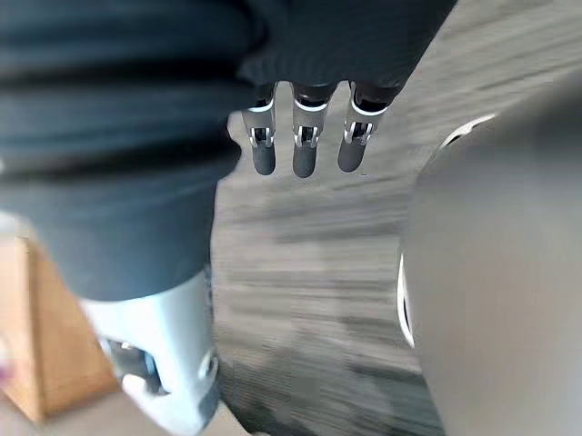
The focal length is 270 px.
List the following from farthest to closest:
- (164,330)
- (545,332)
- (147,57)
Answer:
(545,332)
(164,330)
(147,57)

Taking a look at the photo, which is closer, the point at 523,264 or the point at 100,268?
the point at 100,268

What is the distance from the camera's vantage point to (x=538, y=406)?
0.355ft

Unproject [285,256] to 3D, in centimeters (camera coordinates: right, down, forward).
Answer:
(0.4, 7.2, 71.2)

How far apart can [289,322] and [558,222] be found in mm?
658

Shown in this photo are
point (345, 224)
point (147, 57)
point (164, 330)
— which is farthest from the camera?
point (345, 224)

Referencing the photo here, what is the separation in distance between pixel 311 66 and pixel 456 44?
537mm

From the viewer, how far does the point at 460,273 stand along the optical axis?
0.141m

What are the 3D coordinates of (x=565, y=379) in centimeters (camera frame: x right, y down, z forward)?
(10.7, 5.7, 10.1)

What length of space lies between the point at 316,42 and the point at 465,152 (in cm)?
13.4

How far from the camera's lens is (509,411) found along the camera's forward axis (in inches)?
4.65

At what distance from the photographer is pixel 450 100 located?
0.457 m

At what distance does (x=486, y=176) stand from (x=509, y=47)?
43.4 centimetres

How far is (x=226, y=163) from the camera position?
0.200 ft

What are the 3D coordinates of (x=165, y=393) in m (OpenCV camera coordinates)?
(-0.039, 0.055, 0.091)

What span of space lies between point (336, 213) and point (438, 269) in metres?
0.464

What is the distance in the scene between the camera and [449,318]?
0.146 meters

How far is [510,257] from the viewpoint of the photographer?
0.408 feet

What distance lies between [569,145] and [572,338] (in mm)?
80

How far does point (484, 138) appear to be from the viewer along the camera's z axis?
0.490 ft

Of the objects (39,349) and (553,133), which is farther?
(39,349)

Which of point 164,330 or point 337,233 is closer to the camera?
point 164,330

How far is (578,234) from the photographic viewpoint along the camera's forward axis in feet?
0.354
